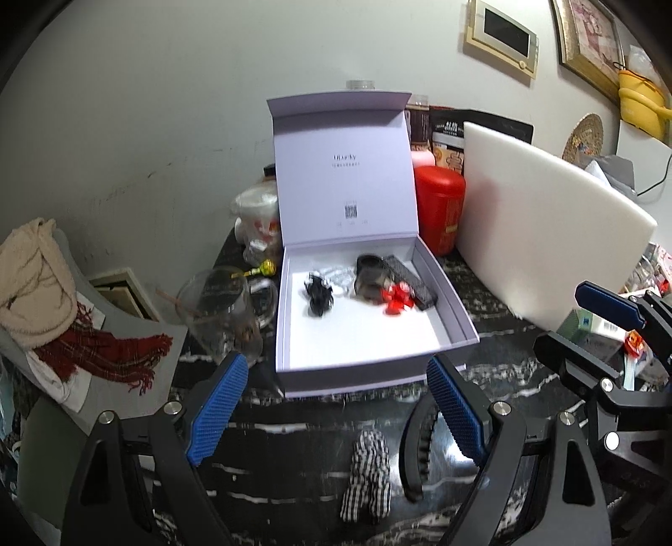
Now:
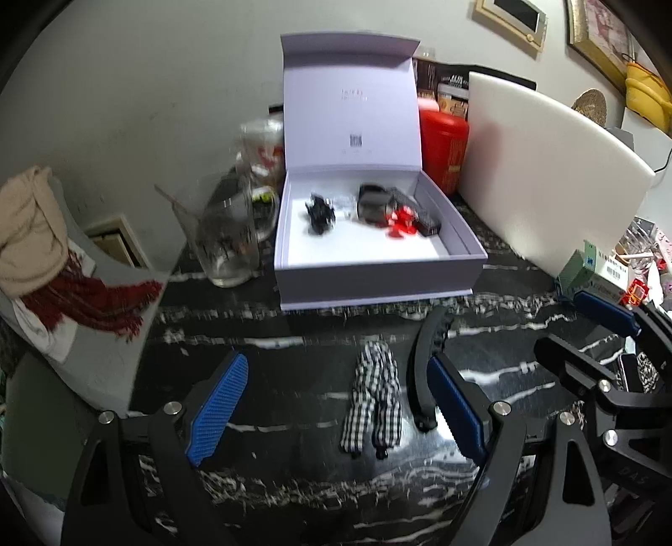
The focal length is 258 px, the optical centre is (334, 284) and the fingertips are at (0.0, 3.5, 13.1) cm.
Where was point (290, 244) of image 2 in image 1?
[291, 338]
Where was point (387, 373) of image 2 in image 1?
[379, 460]
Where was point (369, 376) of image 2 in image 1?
[363, 463]
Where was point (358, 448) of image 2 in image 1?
[353, 520]
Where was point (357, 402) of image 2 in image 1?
[352, 484]
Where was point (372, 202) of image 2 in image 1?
[369, 282]
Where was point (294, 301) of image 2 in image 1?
[297, 390]
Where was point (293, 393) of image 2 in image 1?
[299, 473]
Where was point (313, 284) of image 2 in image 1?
[313, 379]
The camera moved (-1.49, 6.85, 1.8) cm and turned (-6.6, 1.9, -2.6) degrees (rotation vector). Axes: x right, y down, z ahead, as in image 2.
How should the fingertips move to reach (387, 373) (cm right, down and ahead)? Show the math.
In image 1: (379, 460)
Lens distortion: too large to triangulate
Depth ≈ 19.8 cm
Right of the camera ≈ 4.3 cm
Down from the camera ≈ 7.3 cm
Offset = (right, down, depth) − fingertips = (4.3, 7.3, 19.8) − (0.0, 3.5, 13.1) = (4.3, 3.8, 6.7) cm
Between the fingers? no
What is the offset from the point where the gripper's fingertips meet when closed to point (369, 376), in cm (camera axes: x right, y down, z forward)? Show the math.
In image 1: (363, 463)
Lens distortion: too large to triangulate
Depth ≈ 19.1 cm
Right of the camera ≈ 2.7 cm
Down from the camera ≈ 7.2 cm
Offset = (right, down, depth) − fingertips = (2.7, 7.2, 19.1) − (0.0, 3.5, 13.1) = (2.7, 3.7, 6.0) cm
Between the fingers? no
